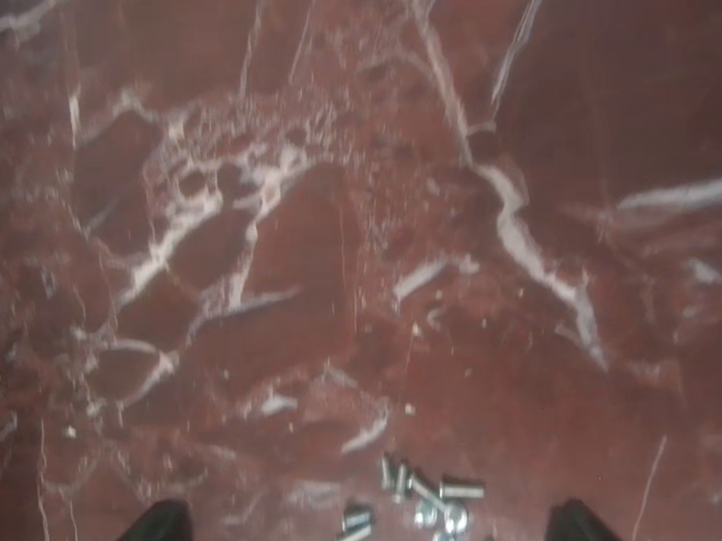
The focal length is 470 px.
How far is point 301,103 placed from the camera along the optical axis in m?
0.311

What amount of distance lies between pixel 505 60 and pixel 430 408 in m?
0.185

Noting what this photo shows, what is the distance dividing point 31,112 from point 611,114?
47.2 centimetres

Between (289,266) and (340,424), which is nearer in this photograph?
(340,424)

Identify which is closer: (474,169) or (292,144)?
(474,169)

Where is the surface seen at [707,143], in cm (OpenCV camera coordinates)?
(16.3, -5.6, 21.8)

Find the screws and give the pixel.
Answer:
[423, 521]

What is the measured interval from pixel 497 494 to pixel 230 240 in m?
0.216

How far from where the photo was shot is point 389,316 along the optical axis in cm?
27.0

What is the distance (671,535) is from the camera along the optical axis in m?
0.208

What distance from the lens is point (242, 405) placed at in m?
0.301

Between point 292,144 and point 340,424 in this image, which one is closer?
point 340,424

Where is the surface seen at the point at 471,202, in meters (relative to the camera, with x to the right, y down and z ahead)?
(0.061, -0.036, 0.259)

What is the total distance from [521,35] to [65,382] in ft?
1.282

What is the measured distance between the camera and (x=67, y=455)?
1.167 feet

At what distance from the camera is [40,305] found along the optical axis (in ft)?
1.273

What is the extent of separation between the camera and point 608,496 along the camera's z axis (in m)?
0.219

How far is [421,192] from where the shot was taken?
0.271m
